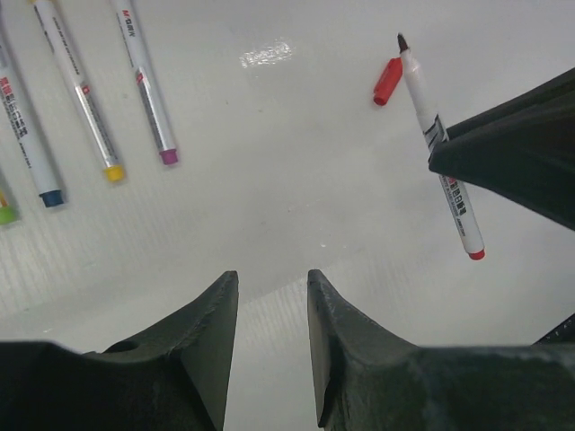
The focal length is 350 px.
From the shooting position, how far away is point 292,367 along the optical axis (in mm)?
250

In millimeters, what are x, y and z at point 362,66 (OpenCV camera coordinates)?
(55, -118, 269)

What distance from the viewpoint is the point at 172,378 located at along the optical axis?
66 millimetres

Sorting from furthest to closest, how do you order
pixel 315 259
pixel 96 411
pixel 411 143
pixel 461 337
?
pixel 461 337, pixel 411 143, pixel 315 259, pixel 96 411

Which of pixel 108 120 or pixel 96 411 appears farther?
pixel 108 120

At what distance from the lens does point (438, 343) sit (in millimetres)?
304

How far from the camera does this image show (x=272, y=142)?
0.794ft

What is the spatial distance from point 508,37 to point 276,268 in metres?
0.317

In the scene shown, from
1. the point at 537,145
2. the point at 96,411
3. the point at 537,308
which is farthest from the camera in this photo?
the point at 537,308

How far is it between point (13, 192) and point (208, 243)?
108 mm

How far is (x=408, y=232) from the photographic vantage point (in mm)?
289

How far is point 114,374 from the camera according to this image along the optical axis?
0.047m

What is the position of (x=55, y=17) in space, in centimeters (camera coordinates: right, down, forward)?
(-12.7, -10.8, 18.5)

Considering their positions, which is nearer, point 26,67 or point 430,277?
point 26,67

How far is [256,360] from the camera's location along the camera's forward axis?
24.0 cm

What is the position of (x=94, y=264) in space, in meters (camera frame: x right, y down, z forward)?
(-0.114, 0.027, 0.201)

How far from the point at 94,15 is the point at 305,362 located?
0.260 meters

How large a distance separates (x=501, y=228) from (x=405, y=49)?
253 mm

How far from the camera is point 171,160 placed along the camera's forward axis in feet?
0.692

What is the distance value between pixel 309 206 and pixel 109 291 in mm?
140

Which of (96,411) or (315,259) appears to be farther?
(315,259)

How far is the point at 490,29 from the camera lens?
32.3 cm
